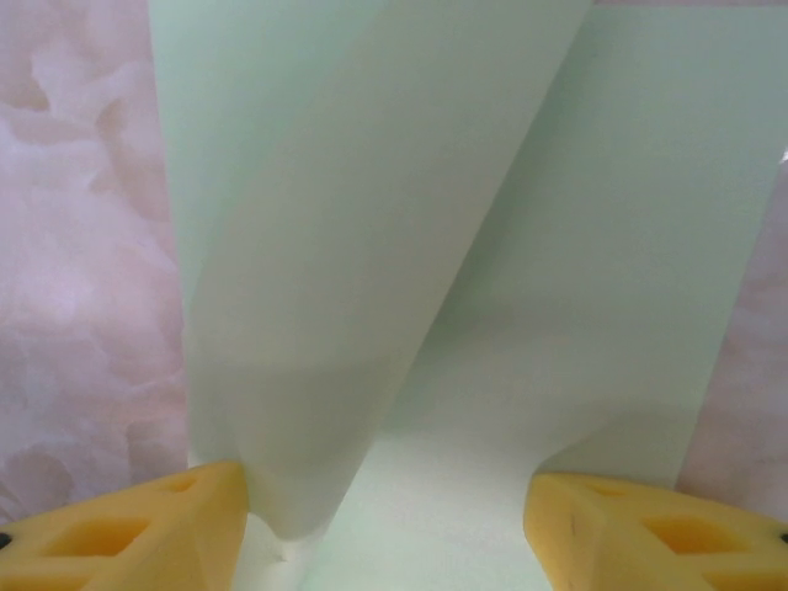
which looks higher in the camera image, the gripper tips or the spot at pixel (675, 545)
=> the gripper tips
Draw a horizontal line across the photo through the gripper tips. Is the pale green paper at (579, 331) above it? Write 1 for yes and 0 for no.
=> 1
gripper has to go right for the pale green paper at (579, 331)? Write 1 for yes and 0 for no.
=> 1
